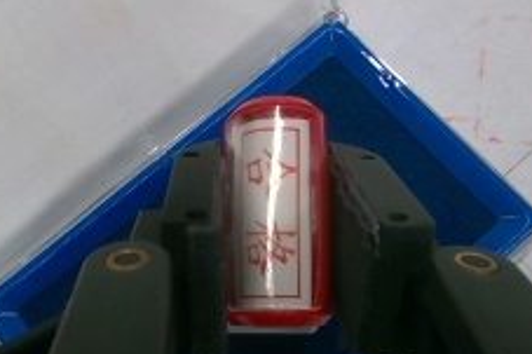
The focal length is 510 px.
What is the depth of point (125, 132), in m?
0.165
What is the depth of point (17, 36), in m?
0.176
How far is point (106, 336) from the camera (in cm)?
6.4
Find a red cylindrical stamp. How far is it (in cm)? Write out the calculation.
Position in the image: (277, 284)
Opposite edges: (277, 97), (277, 329)
Size in pixels = 329 - 97 = 232 px
True size ≈ 4.8 cm
Distance = focal length × true size / size in pixels = 510 × 4.8 / 232 = 10.6 cm
